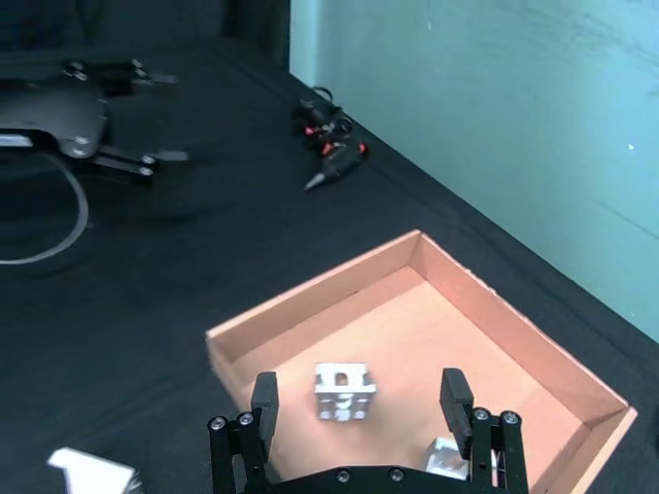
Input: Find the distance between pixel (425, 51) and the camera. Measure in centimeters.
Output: 76.1cm
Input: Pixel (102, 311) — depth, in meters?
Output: 0.299m
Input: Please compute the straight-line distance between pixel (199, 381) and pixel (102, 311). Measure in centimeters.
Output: 9.5cm
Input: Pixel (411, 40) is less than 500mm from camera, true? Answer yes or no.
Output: no
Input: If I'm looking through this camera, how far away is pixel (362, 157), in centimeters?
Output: 50.1cm
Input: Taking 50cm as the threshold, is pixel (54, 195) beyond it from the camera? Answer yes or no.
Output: no
